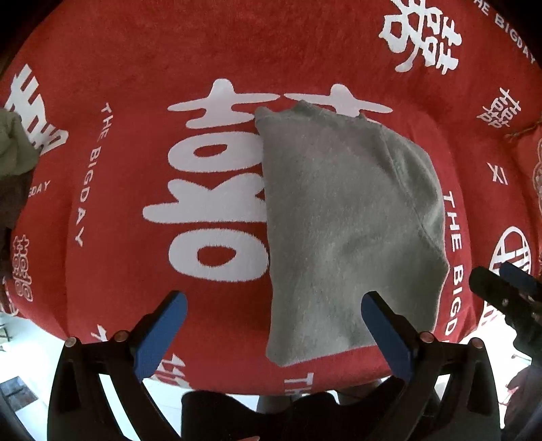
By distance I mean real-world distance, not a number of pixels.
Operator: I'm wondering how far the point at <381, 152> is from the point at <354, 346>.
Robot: 0.211 meters
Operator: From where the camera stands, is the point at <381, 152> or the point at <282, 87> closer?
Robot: the point at <381, 152>
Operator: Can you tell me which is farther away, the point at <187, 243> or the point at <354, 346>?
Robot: the point at <187, 243>
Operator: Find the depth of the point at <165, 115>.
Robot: 0.258 meters
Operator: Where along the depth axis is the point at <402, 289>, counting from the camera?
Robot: 0.192 meters
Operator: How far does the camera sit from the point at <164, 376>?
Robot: 0.207 meters
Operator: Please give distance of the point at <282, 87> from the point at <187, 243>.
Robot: 0.256 meters
